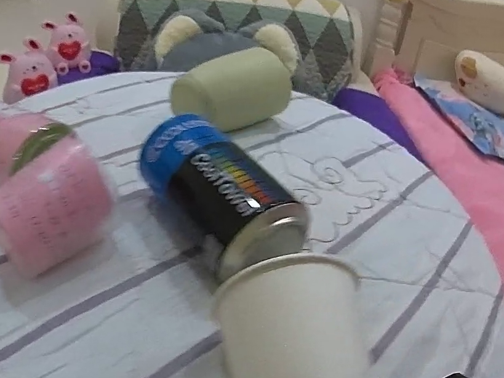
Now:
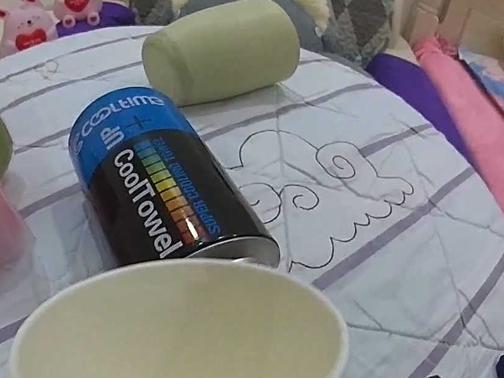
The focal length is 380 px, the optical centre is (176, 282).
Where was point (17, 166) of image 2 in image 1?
hidden
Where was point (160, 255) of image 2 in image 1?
[243, 214]
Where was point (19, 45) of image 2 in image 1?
[25, 89]
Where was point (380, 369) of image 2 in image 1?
[385, 303]
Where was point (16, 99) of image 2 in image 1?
hidden
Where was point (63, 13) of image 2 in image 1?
[57, 61]
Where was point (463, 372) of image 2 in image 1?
[445, 307]
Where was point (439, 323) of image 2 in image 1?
[421, 274]
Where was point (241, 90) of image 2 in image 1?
[248, 122]
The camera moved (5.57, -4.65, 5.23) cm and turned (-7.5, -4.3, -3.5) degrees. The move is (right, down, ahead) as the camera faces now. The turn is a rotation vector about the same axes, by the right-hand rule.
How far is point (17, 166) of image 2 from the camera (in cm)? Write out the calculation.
In image 1: hidden, so can't triangulate
Estimated depth ≈ 22.6 cm
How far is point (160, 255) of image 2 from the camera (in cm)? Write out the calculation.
In image 1: (243, 214)
Lens distortion: small
With the camera's turn undone = (243, 214) rotated by (7.5, 4.3, 3.5) degrees = (281, 165)
Shift in x = 281 - 160 = 121 px
Pixels from centre = 281 - 176 = 105 px
Depth = (focal length * move right - pixels from centre * move ahead) / shift = (380 * 5.57 - 105 * 5.23) / 121 = (2116.6 - 549.15) / 121 = 1567.45 / 121 = 13.0 cm
